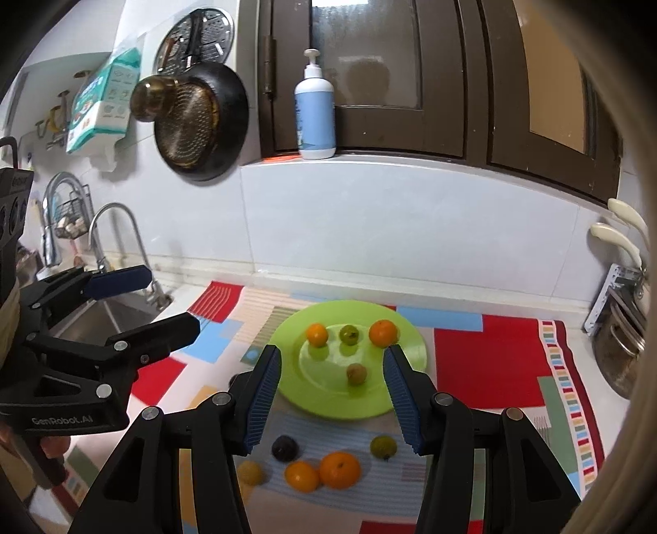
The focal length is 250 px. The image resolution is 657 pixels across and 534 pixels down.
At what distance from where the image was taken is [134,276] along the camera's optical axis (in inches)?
5.64

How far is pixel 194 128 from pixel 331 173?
239 mm

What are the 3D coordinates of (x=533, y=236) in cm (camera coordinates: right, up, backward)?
(32.5, 7.4, -30.8)

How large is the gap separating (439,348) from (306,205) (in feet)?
0.986

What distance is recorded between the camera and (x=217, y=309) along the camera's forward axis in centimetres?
43.7

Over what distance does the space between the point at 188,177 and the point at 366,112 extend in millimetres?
336

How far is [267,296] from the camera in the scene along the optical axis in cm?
45.1

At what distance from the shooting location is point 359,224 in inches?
14.96

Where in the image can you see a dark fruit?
(234, 380)

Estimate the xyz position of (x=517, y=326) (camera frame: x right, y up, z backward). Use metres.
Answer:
(0.325, -0.077, -0.353)

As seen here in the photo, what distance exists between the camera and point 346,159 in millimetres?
349

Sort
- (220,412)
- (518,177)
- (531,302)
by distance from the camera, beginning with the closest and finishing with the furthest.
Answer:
(220,412) → (518,177) → (531,302)

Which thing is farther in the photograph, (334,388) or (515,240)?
(515,240)

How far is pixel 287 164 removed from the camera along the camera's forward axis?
354mm

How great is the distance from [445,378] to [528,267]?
0.242 m

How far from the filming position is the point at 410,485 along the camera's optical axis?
0.602ft

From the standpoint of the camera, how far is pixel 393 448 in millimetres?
208

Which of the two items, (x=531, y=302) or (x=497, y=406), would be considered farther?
(x=531, y=302)

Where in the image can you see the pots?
(624, 341)
